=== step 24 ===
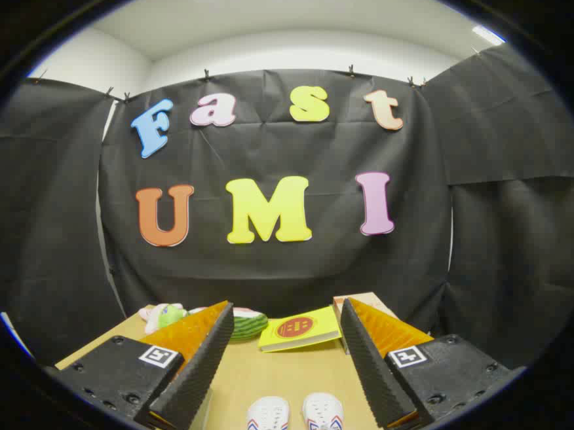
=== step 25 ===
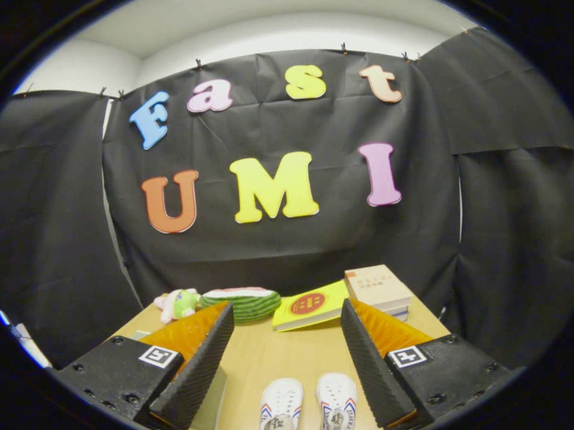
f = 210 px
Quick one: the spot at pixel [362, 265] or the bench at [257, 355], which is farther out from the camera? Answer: The spot at pixel [362, 265].
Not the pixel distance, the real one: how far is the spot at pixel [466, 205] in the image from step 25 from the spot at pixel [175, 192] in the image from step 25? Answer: 141.8cm.
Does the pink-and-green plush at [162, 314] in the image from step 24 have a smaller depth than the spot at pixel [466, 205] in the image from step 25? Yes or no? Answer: Yes.
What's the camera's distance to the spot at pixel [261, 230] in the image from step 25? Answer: 87.1cm.
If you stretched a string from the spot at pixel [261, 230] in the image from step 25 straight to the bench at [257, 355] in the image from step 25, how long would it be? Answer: 56.0cm.
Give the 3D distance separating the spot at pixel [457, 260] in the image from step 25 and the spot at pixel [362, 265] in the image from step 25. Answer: 60.9cm.
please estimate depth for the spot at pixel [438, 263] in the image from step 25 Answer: 85.5cm.
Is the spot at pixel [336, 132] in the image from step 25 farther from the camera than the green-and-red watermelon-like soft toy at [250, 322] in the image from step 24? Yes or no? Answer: Yes.
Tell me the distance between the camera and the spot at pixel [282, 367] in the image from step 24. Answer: 47.1cm.
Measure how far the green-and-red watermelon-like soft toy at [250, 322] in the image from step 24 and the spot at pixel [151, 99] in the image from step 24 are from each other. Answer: 139.8cm.
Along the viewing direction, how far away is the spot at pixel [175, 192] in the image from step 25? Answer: 86.9cm.
